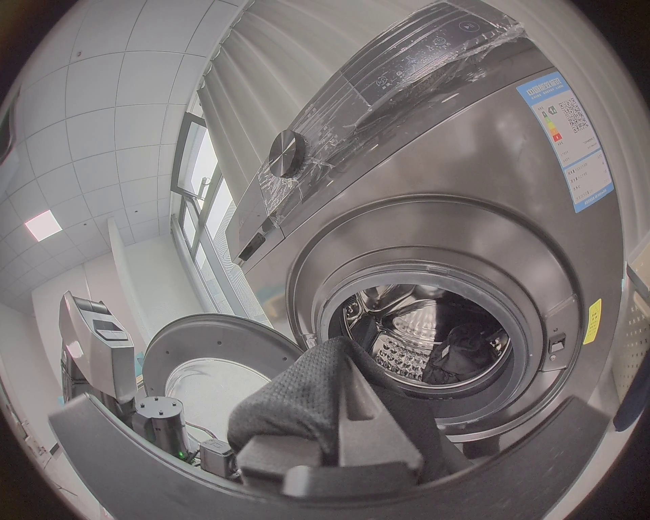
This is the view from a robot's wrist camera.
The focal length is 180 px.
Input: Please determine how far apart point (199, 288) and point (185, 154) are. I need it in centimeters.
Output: Roughly 232.3 centimeters in a straight line.
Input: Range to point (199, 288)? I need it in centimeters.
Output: 286.9 centimeters or so.
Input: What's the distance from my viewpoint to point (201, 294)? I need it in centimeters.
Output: Somewhere near 287.0 centimeters.
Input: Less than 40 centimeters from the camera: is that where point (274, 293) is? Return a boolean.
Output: true
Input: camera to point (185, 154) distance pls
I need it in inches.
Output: Looks like 73.0 inches.
